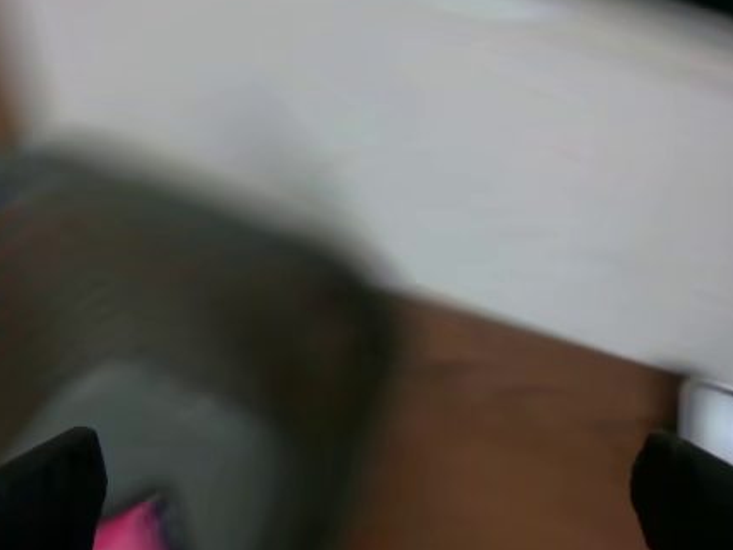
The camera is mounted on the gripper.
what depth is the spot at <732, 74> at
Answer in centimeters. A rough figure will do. 42 centimeters
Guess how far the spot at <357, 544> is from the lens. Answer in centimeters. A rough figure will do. 52 centimeters
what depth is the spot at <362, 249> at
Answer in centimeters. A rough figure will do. 66 centimeters
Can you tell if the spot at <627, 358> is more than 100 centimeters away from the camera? no
